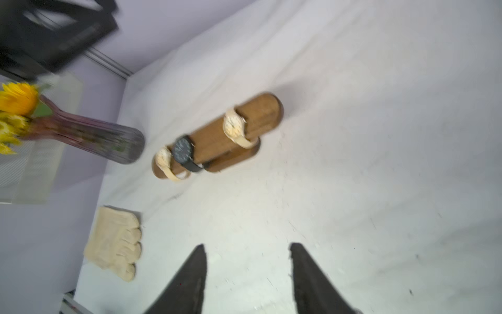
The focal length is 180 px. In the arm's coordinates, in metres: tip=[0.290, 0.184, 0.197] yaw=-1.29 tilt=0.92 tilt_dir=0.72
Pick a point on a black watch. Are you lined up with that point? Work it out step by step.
Black watch: at (183, 150)
Spot straight below the gripper: (312, 234)
Gap right in the image ≈ -0.174 m
Gap up in the image ≈ 0.116 m
Image right, in the arm's axes = (cos(yaw), sin(yaw)) = (cos(-1.29), sin(-1.29)) = (0.277, -0.961)
Image up, in the arm's axes = (-sin(yaw), cos(yaw)) = (0.961, 0.277)
Move = gap right × image right + gap up × image up = -0.174 × (0.277, -0.961) + 0.116 × (0.961, 0.277) = (0.063, 0.199) m
Goal = tip + move = (0.290, 0.184) + (0.063, 0.199) = (0.353, 0.383) m
Distance to move = √(0.063² + 0.199²) = 0.209 m
Lined up (within 0.02 m)? 0.209 ≥ 0.02, so no
